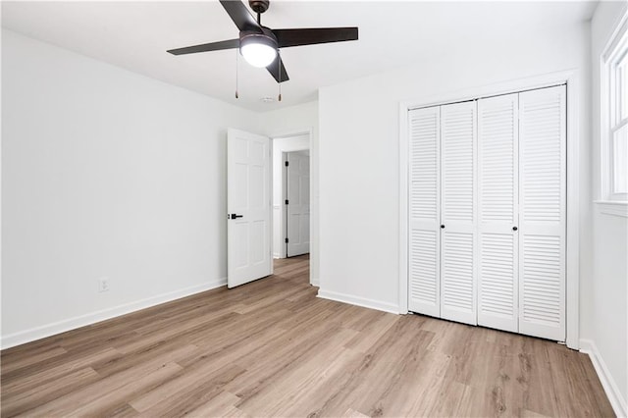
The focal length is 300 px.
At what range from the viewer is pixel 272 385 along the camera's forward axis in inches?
74.2

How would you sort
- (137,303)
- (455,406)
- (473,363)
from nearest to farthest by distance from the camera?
(455,406) < (473,363) < (137,303)

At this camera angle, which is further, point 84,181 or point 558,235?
point 84,181

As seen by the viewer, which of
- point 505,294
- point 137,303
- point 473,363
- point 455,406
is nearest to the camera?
point 455,406

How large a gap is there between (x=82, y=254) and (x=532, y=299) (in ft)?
13.0

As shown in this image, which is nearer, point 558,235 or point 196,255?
point 558,235

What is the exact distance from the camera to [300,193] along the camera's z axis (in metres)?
6.59

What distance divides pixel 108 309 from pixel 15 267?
85 cm

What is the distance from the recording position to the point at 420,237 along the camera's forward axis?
299 centimetres

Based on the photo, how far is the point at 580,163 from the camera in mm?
2254

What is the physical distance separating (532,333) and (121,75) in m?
4.47

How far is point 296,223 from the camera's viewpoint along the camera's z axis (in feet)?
21.2

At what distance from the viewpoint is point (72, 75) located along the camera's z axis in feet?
8.87

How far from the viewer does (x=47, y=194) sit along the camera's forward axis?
256 cm

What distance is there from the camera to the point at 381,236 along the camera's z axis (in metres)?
3.18

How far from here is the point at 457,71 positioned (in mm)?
2730

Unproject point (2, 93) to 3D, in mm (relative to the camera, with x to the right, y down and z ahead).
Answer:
(-2428, -899, 2338)

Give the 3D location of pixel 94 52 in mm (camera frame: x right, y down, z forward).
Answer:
(-1985, -1417, 2715)

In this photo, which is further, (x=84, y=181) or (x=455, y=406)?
(x=84, y=181)

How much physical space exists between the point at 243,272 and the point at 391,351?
7.95 ft

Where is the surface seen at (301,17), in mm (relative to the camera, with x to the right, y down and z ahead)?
(-89, -1397, 2184)

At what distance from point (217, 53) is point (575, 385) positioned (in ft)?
11.9

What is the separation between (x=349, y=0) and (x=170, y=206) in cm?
280
